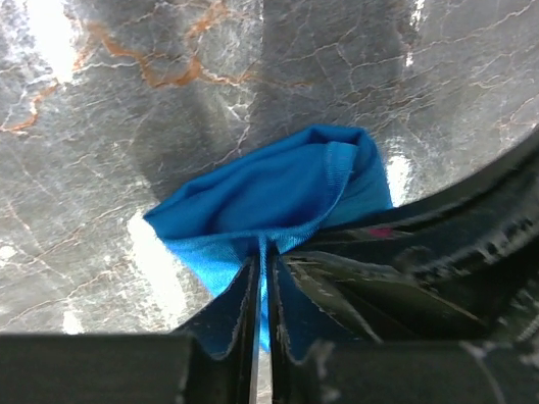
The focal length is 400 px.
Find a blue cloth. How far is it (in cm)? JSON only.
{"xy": [317, 178], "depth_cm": 13.1}
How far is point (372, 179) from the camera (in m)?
0.138
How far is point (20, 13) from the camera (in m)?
0.095
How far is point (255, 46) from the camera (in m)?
0.115
